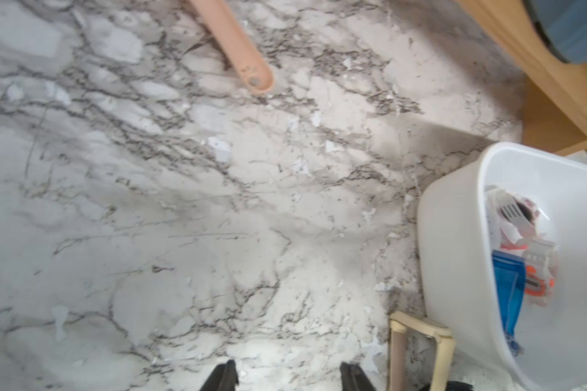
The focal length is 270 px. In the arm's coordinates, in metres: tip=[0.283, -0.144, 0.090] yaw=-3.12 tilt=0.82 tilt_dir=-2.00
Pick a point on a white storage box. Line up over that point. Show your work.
White storage box: at (583, 338)
Going straight down, the gripper lands at: (231, 342)
Error right in the picture: about 0.334 m
Error up in the picture: about -0.014 m
Picture right, in the arm's axes = (cos(yaw), sin(yaw)) = (cos(-3.12), sin(-3.12)) = (-1.000, -0.022)
Picture up, in the arm's axes = (-sin(yaw), cos(yaw)) = (0.022, -1.000)
Move = error right * picture right + error up * picture up = 0.334 * (-1.000, -0.022) + (-0.014) * (0.022, -1.000) = (-0.334, 0.007) m
Target = tip + move = (0.283, -0.144) + (-0.334, 0.007) = (-0.051, -0.137) m
Distance to move = sqrt((-0.334)^2 + 0.007^2) = 0.334 m
Lined up before moving (within 0.02 m)? 0.334 >= 0.02, so no
